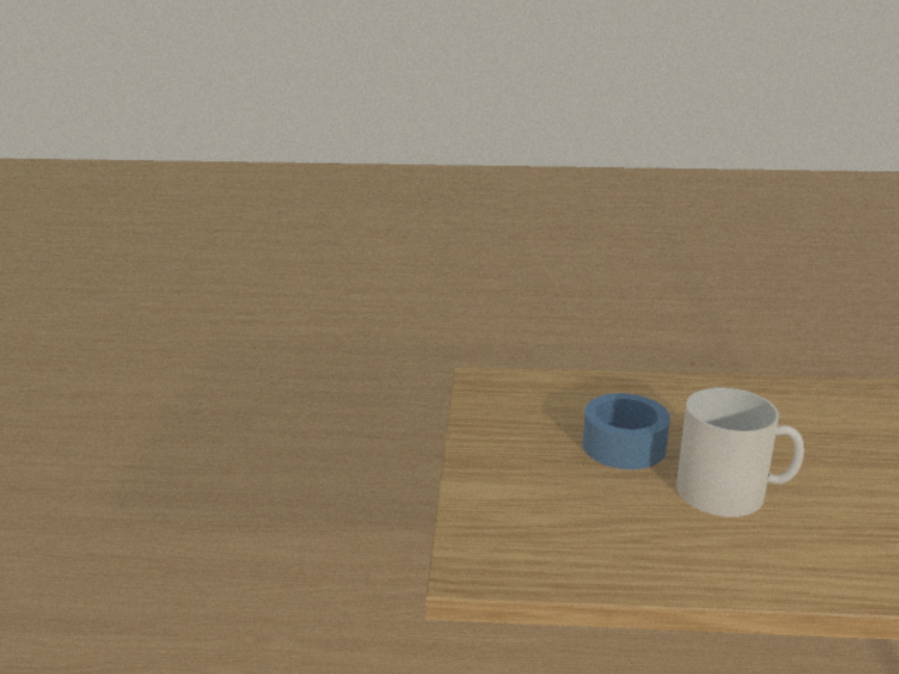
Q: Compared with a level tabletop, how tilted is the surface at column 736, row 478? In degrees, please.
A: 90
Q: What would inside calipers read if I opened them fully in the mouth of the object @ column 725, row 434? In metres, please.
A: 0.095
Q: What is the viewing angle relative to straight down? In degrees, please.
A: 65
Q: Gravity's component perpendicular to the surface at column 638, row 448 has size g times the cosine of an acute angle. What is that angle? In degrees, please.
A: 90
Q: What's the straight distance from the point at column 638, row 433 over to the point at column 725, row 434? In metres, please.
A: 0.134
